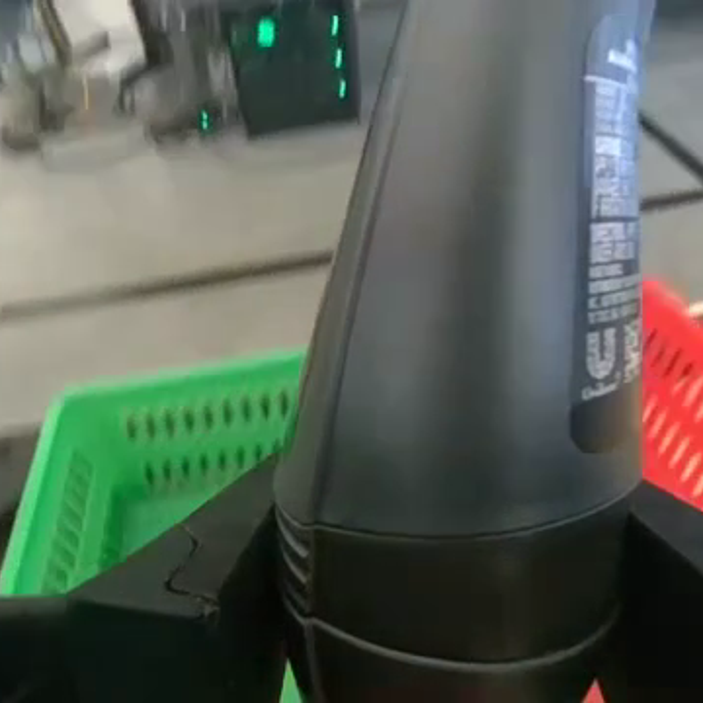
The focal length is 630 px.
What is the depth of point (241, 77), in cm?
246.2
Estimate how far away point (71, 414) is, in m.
0.21
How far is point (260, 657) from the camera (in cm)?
7.1
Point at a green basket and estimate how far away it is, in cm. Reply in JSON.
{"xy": [149, 440], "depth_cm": 23.1}
